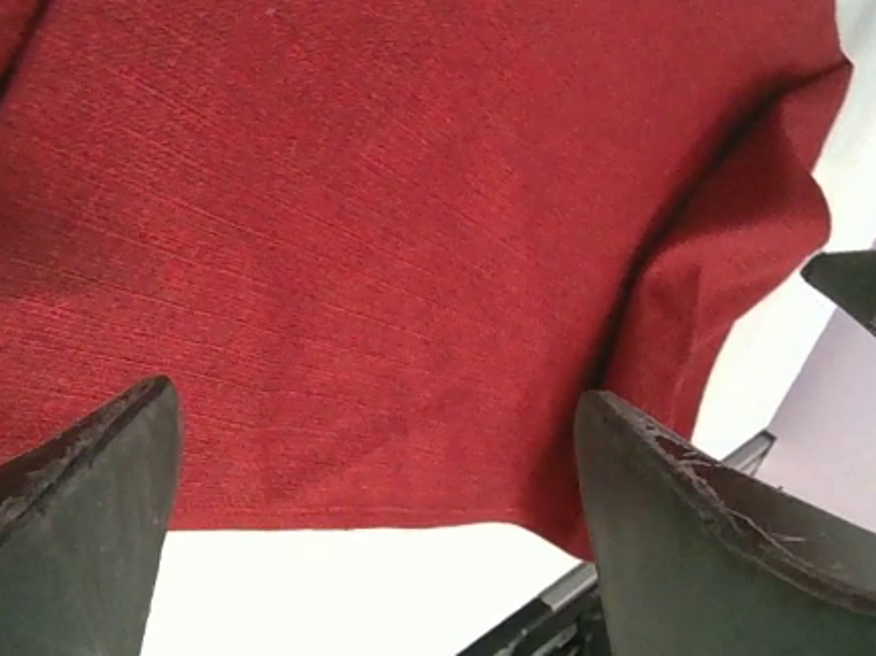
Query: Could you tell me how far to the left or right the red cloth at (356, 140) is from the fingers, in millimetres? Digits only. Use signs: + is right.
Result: -4
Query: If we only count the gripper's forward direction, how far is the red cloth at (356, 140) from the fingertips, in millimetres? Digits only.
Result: 67
